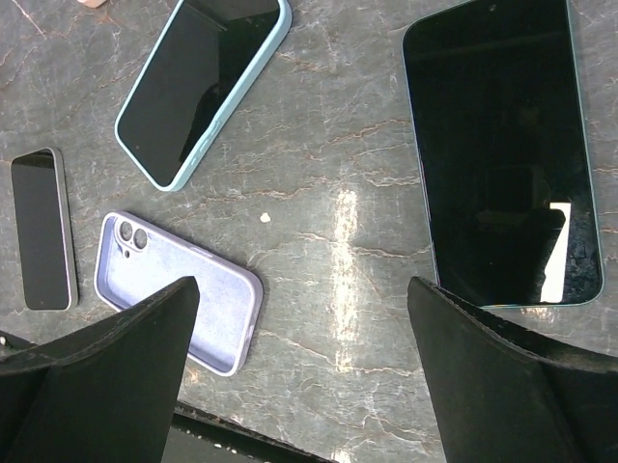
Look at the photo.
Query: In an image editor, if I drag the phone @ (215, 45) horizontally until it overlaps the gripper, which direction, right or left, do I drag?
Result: right
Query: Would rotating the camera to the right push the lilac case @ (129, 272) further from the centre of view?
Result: yes
